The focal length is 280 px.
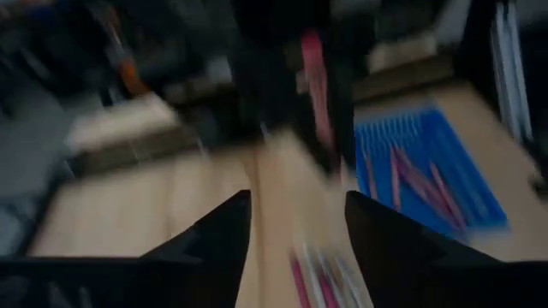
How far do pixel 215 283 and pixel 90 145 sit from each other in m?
0.614

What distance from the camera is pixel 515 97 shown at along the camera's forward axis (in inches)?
13.31

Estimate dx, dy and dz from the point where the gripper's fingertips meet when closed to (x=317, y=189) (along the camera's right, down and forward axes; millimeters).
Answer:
(44, 24, 257)

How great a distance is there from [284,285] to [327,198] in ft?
0.378

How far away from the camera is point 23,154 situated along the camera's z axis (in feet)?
7.231

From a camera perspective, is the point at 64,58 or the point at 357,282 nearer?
the point at 357,282

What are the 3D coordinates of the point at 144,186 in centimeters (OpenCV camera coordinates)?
(-21.9, 4.9, 45.9)

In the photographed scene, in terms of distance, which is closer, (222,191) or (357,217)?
(357,217)

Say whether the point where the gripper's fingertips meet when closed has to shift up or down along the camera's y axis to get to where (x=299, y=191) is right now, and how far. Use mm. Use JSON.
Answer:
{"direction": "down", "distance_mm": 27}

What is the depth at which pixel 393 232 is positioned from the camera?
0.073 metres

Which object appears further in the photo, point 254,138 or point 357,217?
point 254,138

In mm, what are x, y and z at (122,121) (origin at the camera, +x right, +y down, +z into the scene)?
(-321, -73, 577)

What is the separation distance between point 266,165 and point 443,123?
234mm

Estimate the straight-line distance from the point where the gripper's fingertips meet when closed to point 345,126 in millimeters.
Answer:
60

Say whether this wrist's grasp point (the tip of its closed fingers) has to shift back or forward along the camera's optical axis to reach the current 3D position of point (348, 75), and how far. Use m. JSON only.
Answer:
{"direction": "forward", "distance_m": 0.040}

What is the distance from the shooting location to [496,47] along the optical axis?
0.349 m

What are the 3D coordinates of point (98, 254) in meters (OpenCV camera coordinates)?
(-0.263, 0.145, 0.405)

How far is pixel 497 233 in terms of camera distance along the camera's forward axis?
280 mm

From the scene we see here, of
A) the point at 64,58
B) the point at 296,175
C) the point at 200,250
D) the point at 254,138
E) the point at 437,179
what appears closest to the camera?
the point at 200,250

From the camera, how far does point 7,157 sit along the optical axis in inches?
88.08

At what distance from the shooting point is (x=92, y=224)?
443 millimetres

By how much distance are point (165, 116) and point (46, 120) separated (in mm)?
2611

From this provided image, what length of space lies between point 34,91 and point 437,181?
3.695 meters

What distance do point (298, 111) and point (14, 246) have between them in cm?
54.8

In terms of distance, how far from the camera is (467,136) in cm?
35.1

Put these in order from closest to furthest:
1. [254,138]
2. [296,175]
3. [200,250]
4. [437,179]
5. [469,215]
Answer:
[200,250] < [469,215] < [437,179] < [296,175] < [254,138]

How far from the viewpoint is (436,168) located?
333mm
